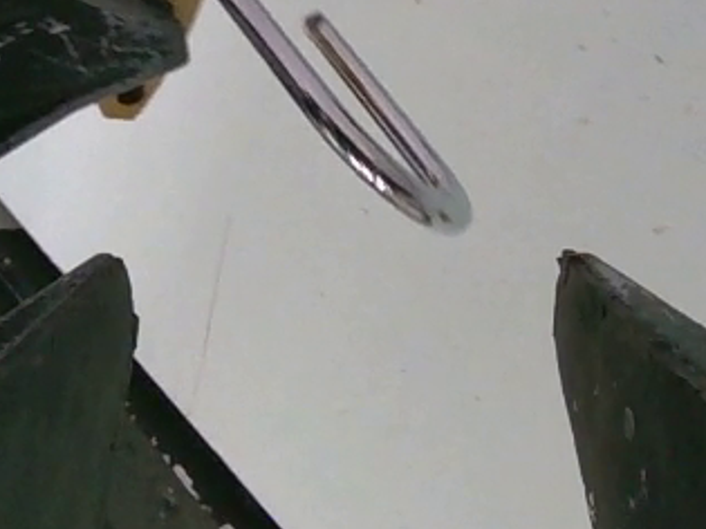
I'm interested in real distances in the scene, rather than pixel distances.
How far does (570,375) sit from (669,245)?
0.122 meters

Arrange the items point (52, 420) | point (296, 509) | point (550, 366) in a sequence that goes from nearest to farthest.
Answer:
point (52, 420), point (550, 366), point (296, 509)

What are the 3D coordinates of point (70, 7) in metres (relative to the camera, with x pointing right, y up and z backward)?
(-0.058, 0.053, -0.192)

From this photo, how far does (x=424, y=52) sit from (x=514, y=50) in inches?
1.18

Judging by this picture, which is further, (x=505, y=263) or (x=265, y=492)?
(x=265, y=492)

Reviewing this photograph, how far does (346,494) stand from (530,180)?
119 mm

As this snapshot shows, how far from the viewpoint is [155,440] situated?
369mm

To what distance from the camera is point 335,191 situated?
31.2cm

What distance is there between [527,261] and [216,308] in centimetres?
12.3

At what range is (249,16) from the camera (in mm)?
204

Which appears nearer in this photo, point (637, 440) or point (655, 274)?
point (637, 440)

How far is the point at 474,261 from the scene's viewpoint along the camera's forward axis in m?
0.284

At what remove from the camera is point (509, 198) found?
0.903 ft

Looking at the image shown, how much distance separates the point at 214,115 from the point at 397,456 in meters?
0.133

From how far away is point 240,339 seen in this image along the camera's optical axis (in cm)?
34.0

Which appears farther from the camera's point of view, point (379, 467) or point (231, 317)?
point (231, 317)

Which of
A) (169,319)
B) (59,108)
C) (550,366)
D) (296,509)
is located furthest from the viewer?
(169,319)

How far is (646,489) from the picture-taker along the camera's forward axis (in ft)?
0.344

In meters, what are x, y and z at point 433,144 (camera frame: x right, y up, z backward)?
(0.024, 0.036, -0.289)

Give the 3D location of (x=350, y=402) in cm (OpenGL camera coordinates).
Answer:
(-0.1, -4.3, -31.4)

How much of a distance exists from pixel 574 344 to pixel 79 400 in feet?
0.216

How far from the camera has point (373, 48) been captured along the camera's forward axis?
0.980ft

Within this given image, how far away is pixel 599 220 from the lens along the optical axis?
26.0 cm
